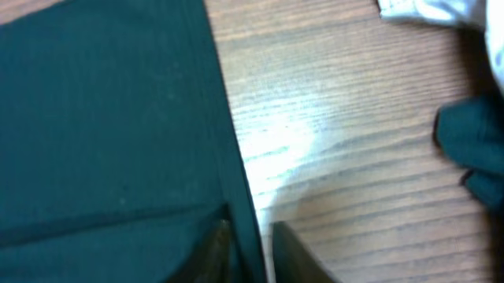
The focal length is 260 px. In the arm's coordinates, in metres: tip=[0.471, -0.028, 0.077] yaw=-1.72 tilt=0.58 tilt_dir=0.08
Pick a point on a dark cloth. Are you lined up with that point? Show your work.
Dark cloth: at (469, 125)
Spot straight below the gripper: (267, 206)
Gap right in the image: about 0.123 m
Gap up in the image: about 0.052 m
Image right, in the arm's axes = (cos(yaw), sin(yaw)) = (cos(-1.72), sin(-1.72)) = (-0.149, -0.989)
Image up, in the arm's axes = (-sin(yaw), cos(yaw)) = (0.989, -0.149)
Move = gap right * image right + gap up * image up = 0.123 * (-0.149, -0.989) + 0.052 * (0.989, -0.149) = (0.033, -0.129) m
Target = tip + move = (0.471, -0.028) + (0.033, -0.129) = (0.504, -0.157) m
Length of the move = sqrt(0.033^2 + (-0.129)^2) = 0.133 m
Lined up (within 0.02 m)? 0.133 >= 0.02, so no
